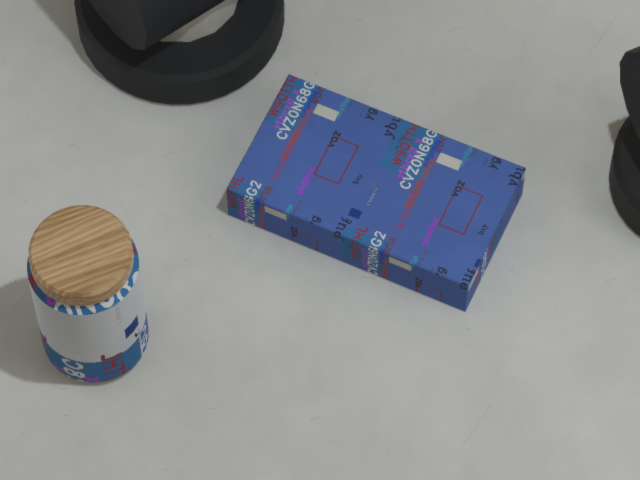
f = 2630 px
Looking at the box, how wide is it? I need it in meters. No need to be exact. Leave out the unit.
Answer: 0.1
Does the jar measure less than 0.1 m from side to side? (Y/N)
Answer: Y.
